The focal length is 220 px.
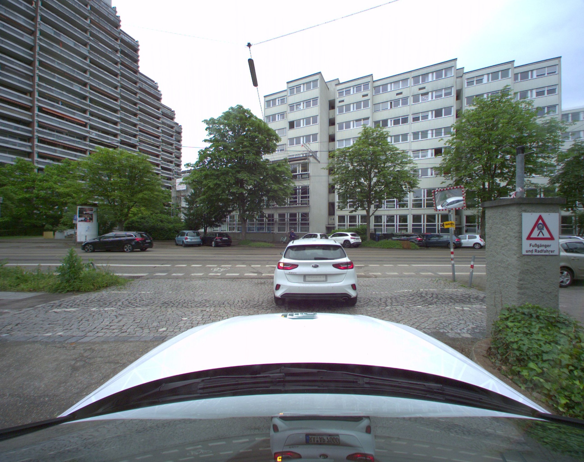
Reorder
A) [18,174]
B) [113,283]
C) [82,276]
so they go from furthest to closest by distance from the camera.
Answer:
1. [18,174]
2. [113,283]
3. [82,276]

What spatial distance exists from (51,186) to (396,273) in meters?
47.8

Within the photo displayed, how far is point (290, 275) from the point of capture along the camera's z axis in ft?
14.4

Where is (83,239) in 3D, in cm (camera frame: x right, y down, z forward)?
(-2147, 96, 2204)

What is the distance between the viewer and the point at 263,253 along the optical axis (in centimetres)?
1548

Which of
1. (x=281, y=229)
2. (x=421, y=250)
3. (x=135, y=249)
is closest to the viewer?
(x=135, y=249)

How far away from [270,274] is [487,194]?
25.7 metres

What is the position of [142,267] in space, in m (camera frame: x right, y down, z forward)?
(-7.03, 1.69, 9.97)

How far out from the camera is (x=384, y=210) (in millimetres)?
34260

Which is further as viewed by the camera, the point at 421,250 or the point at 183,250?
the point at 421,250

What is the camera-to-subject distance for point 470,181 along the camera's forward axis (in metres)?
26.8

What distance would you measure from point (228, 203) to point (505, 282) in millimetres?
26131

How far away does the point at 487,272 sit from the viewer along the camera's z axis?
125 inches

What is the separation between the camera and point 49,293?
5612 millimetres

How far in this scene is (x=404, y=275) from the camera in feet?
27.9

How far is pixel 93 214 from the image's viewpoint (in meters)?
22.7

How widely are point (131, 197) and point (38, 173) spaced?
122 ft

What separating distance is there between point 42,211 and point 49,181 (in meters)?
4.68

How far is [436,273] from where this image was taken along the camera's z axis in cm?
885

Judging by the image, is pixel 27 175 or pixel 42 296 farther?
pixel 27 175

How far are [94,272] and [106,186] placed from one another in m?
23.8

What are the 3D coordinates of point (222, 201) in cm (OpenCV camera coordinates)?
(-802, -298, 2368)
